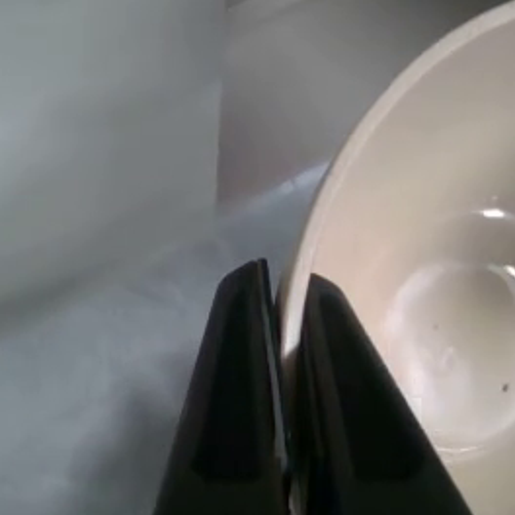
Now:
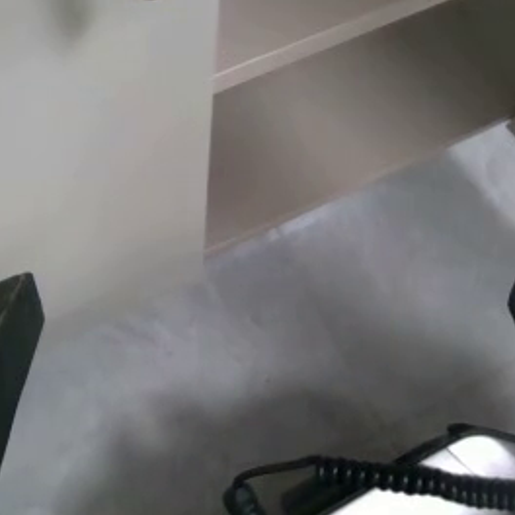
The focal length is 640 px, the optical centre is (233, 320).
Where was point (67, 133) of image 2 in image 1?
[57, 78]
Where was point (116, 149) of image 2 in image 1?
[114, 95]
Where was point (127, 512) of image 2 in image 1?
[144, 476]
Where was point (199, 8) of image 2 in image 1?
out of view
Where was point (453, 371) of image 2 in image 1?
hidden
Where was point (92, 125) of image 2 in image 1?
[86, 69]
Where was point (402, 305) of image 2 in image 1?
hidden
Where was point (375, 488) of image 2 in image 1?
hidden
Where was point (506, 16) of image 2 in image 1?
out of view
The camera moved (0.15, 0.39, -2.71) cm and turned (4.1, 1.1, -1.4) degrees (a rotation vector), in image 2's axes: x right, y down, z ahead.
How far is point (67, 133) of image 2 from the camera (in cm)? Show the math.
In image 1: (57, 78)
Lens distortion: small
Corrected for the turn = (57, 78) rotated by (-4.1, -1.1, 1.4) degrees = (53, 124)
Disparity in x = 53 − 67 = -14 px
Pixels from centre = 53 − 233 = -180 px
Depth = (focal length × move right − pixels from centre × move ahead) / disparity = (640 × 0.15 − (-180) × (-2.71)) / (-14) = (96 − 487.8) / (-14) = -391.8 / (-14) = 28.0 cm
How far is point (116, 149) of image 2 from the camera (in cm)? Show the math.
In image 1: (114, 95)
Lens distortion: small
Corrected for the turn = (114, 95) rotated by (-4.1, -1.1, 1.4) degrees = (109, 142)
Disparity in x = 109 − 116 = -7 px, too small to triangulate
Estimated depth ≈ 32.1 cm
